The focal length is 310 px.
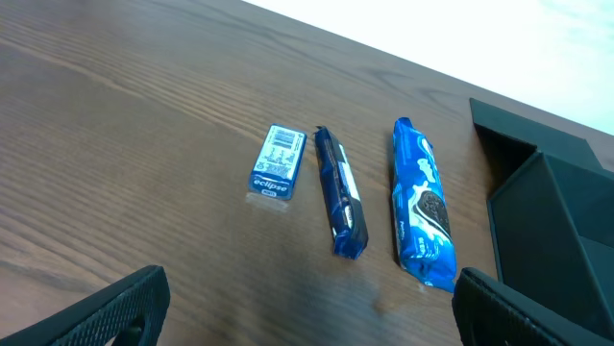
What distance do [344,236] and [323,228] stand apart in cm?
3.3

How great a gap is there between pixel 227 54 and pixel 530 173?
39.4cm

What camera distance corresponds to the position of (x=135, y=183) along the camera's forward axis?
0.262 m

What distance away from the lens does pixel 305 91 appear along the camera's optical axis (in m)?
0.416

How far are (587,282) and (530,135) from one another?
34.6 centimetres

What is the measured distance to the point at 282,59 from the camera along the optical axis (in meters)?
0.463

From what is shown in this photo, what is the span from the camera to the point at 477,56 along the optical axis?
0.542 meters

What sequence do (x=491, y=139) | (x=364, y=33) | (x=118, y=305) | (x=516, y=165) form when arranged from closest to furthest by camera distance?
(x=118, y=305) < (x=516, y=165) < (x=491, y=139) < (x=364, y=33)

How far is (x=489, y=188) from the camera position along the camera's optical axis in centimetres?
36.4

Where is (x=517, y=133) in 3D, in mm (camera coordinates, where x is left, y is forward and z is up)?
(-320, 469, 61)

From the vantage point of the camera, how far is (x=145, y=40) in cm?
41.5

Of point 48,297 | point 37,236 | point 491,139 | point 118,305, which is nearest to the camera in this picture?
point 118,305

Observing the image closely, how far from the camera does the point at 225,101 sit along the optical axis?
1.192ft

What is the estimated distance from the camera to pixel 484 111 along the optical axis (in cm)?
49.4

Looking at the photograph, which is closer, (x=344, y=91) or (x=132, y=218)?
(x=132, y=218)

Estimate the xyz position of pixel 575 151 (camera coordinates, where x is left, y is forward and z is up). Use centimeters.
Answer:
(-41.2, 47.2, 3.3)

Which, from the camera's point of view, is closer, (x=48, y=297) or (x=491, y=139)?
(x=48, y=297)

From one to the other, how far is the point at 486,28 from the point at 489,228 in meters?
0.375

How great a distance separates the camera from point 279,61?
45.8 cm

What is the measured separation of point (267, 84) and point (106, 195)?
236 millimetres

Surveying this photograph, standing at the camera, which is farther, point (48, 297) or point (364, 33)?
point (364, 33)

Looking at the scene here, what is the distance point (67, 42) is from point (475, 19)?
1.944ft

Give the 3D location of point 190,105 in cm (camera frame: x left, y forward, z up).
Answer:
(12.9, 34.6, 7.5)
